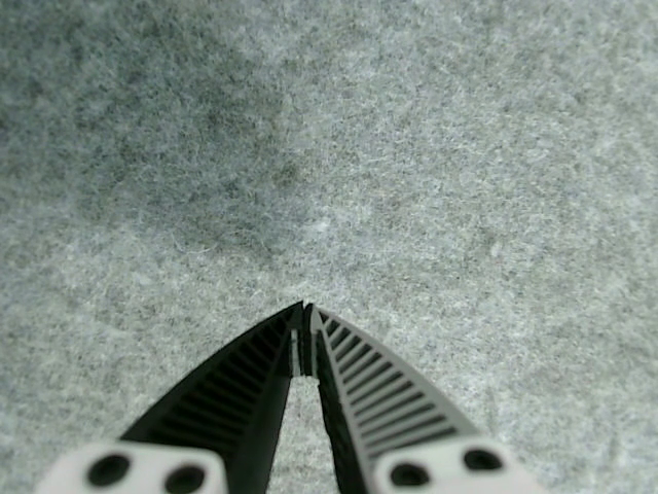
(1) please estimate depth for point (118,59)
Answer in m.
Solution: Looks like 0.132 m.
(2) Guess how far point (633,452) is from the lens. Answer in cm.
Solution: It's about 16.6 cm away.
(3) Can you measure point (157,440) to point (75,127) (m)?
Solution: 0.096 m
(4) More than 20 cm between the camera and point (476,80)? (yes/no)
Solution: no
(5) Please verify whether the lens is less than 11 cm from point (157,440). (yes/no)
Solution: yes
